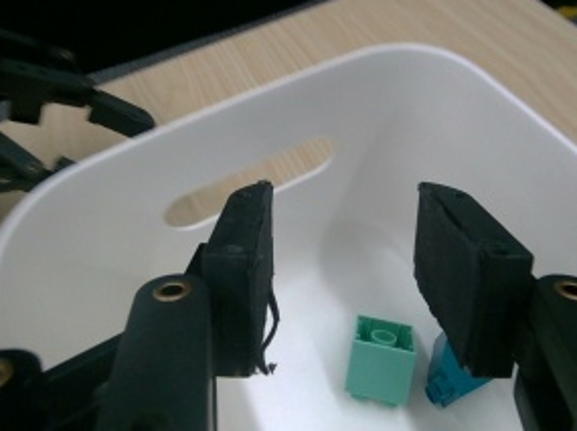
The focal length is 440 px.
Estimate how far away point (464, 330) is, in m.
0.08
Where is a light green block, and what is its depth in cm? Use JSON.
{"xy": [379, 359], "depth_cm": 21.6}
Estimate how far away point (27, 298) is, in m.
0.14
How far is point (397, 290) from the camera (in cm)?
27.0
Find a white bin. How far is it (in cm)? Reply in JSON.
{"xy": [527, 136], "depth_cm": 15.5}
